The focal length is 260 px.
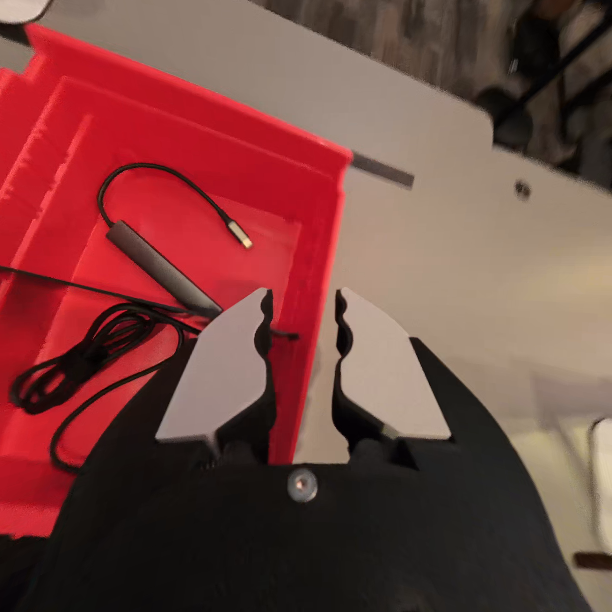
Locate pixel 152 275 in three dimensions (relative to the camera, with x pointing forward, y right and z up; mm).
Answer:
(230, -138, 28)

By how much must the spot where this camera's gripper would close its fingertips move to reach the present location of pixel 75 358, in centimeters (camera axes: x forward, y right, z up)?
(4.1, -16.6, -4.5)

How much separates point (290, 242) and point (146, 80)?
0.161 m

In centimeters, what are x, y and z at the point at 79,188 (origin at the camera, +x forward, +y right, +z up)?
(20.8, -18.4, 9.5)

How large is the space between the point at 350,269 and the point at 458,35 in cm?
217.0

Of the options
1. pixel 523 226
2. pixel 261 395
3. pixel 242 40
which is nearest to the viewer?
pixel 261 395

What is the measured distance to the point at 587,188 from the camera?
0.468 m

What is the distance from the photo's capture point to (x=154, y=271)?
0.751ft

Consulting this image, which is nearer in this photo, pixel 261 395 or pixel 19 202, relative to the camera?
pixel 261 395

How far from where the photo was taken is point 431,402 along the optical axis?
7.1 cm

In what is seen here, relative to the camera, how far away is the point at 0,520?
151mm

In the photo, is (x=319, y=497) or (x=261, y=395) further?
(x=261, y=395)

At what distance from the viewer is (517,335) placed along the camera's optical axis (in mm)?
368

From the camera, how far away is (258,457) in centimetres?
18.8

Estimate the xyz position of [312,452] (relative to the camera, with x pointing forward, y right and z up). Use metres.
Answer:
(0.254, 0.006, -0.145)

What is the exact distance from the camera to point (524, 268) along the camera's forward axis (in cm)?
39.4

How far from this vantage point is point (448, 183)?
35.0cm

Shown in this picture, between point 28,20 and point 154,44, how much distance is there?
10.9 centimetres

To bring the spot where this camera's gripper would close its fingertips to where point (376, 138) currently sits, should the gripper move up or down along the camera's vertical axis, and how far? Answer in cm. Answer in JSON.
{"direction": "up", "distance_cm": 21.1}

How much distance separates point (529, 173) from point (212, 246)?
1.760 feet

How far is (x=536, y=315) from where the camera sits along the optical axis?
0.384m

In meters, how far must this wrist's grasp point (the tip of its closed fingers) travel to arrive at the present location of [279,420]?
0.093

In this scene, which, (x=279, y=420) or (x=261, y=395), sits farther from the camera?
(x=279, y=420)

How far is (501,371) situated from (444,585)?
400 millimetres

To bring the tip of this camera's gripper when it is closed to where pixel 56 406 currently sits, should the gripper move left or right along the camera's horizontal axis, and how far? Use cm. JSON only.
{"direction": "left", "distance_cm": 19.9}

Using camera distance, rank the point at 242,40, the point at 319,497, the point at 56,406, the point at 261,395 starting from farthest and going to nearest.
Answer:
the point at 242,40, the point at 56,406, the point at 261,395, the point at 319,497

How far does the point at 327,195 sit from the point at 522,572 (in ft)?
0.734
